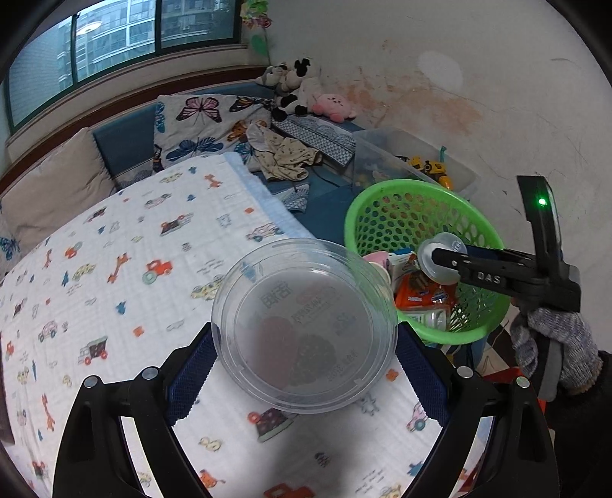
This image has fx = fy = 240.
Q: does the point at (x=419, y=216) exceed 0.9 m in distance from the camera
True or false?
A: false
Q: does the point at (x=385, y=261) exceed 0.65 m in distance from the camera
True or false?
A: false
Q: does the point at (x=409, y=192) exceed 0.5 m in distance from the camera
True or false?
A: false
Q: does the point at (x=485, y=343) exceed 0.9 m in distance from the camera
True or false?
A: false
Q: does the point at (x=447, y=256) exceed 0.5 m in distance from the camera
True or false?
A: false
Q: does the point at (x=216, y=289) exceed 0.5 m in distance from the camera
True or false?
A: false
